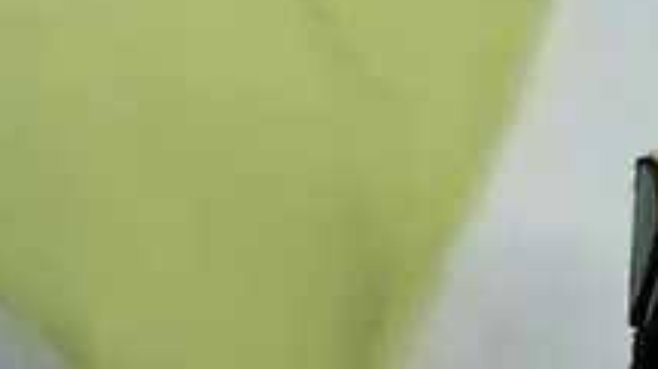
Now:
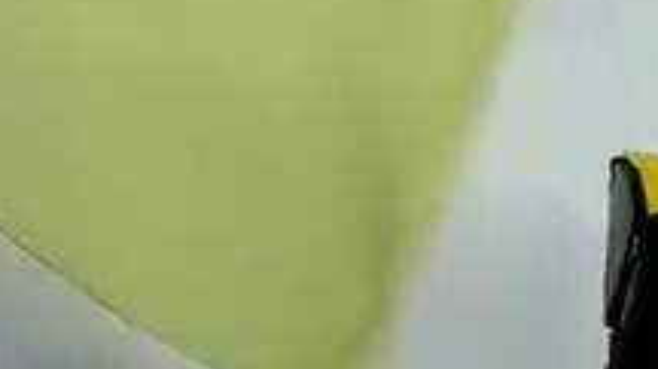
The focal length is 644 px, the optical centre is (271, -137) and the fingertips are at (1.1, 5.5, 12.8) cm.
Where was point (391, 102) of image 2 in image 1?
[384, 200]
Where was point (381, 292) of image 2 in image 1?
out of view
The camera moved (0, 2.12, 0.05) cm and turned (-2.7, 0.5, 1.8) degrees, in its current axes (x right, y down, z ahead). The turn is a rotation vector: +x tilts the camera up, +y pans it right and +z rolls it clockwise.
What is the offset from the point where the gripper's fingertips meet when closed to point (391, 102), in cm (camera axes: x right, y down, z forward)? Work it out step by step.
Same point in image 1: (384, 200)
Lens distortion: too large to triangulate
Depth: about 15.5 cm
Right of the camera: about 3.1 cm
Down from the camera: about 6.1 cm
From the fingertips = (right, down, depth) - fingertips = (3.1, 6.1, 15.5) - (1.1, 5.5, 12.8) = (2.0, 0.6, 2.7) cm
Between the fingers? no
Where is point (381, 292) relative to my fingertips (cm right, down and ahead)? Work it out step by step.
Same point in image 1: out of view, so can't triangulate
Depth: about 12.2 cm
Right of the camera: about 2.5 cm
Down from the camera: about 9.8 cm
From the fingertips = (right, down, depth) - fingertips = (2.5, 9.8, 12.2) - (1.1, 5.5, 12.8) = (1.4, 4.3, -0.6) cm
Between the fingers? no
